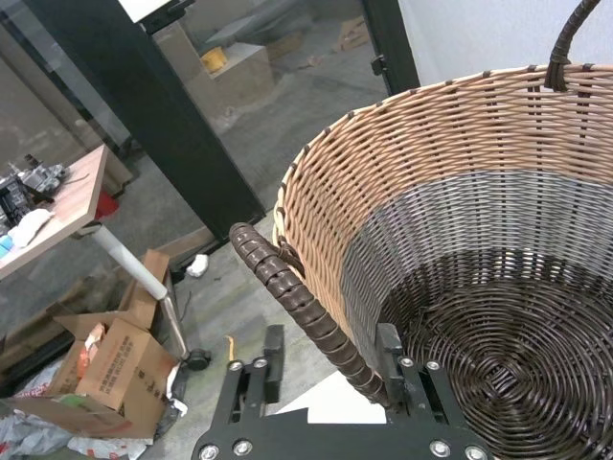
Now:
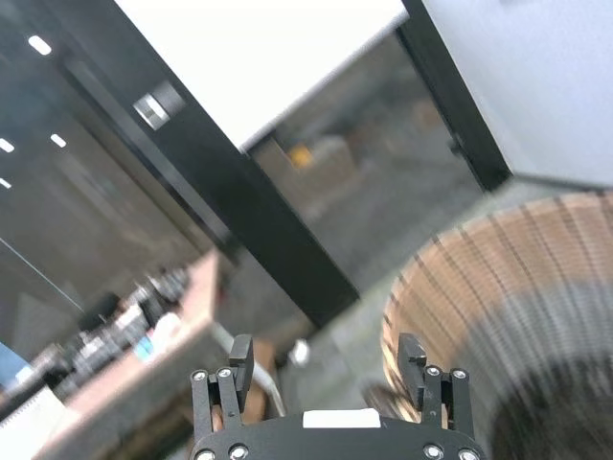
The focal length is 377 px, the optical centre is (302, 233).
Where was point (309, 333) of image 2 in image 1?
[211, 248]
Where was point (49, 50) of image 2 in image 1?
out of view
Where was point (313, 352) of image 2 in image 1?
[214, 266]
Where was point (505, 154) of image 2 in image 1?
[423, 86]
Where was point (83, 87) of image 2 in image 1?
out of view
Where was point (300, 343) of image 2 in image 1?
[200, 258]
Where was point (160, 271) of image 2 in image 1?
[28, 161]
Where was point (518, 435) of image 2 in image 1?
[403, 324]
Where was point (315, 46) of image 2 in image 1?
out of view
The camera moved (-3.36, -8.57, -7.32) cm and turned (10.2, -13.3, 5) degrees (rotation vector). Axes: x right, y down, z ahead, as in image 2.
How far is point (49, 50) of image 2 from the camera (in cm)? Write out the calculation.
Match in image 1: out of view, so can't triangulate
Estimated depth: about 150.7 cm
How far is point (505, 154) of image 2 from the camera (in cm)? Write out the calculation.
Match in image 1: (423, 86)
Lens distortion: small
With the camera's turn undone = (423, 86) rotated by (-10.2, 13.3, -5) degrees = (507, 134)
Parallax in y = 134 - 154 = -20 px
Pixels from centre = 134 - 233 = -99 px
Depth = (focal length * move down - pixels from centre * move ahead) / parallax = (377 * (-8.57) - (-99) * (-7.32)) / (-20) = (-3230.89 - 724.68) / (-20) = -3955.57 / (-20) = 197.8 cm
